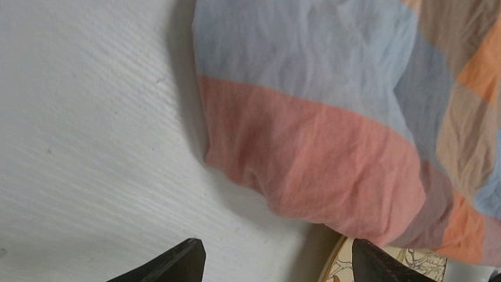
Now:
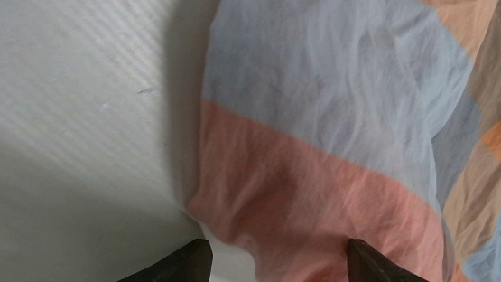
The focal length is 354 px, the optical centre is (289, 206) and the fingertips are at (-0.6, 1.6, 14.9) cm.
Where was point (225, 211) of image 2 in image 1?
[230, 154]
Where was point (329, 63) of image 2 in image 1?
[280, 33]
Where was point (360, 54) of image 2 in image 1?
[310, 24]
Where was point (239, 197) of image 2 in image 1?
[236, 140]
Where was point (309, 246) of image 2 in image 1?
[295, 172]
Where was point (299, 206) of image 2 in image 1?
[276, 137]
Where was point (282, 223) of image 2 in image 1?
[267, 153]
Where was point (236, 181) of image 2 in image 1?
[232, 128]
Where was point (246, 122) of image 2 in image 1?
[228, 83]
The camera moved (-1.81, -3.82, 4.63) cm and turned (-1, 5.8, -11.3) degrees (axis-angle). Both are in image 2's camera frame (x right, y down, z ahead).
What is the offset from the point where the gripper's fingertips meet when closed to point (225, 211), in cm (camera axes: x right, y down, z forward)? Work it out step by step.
Same point in image 1: (230, 154)
Lens distortion: small
Without the rotation = (230, 154) rotated by (1, -5.8, 11.3) degrees = (205, 132)
Shift in y = 132 - 211 = -79 px
Pixels from centre = 132 - 206 = -74 px
Depth = (focal length × move down - pixels from centre × move ahead) / shift = (354 × (-3.82) - (-74) × 4.63) / (-79) = (-1352.28 - (-342.62)) / (-79) = -1009.66 / (-79) = 12.8 cm
Right of the camera = (x - centre x) × depth / focal length = (225 - 289) × 12.8 / 354 = -2.3 cm
Down from the camera = (y - centre y) × depth / focal length = (211 - 206) × 12.8 / 354 = 0.2 cm
Offset = (right, down, depth) - fingertips = (-2.3, 0.2, 12.8) - (-0.6, 1.6, 14.9) = (-1.7, -1.4, -2.1) cm
Is that point where the fingertips would close? no
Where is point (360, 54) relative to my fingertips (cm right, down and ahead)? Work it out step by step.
Same point in image 1: (310, 24)
Lens distortion: small
Without the rotation = (310, 24) rotated by (1, -5.8, 11.3) degrees = (310, 21)
Shift in x = 310 - 360 = -50 px
Pixels from centre = 310 - 289 = 21 px
Depth = (focal length × move right - pixels from centre × move ahead) / shift = (354 × (-1.81) - 21 × 4.63) / (-50) = (-640.74 - 97.23) / (-50) = -737.97 / (-50) = 14.8 cm
Right of the camera = (x - centre x) × depth / focal length = (360 - 289) × 14.8 / 354 = 3.0 cm
Down from the camera = (y - centre y) × depth / focal length = (54 - 206) × 14.8 / 354 = -6.4 cm
Offset = (right, down, depth) - fingertips = (3.0, -6.4, 14.8) - (-0.6, 1.6, 14.9) = (3.6, -8.0, -0.1) cm
Is that point where the fingertips would close? no
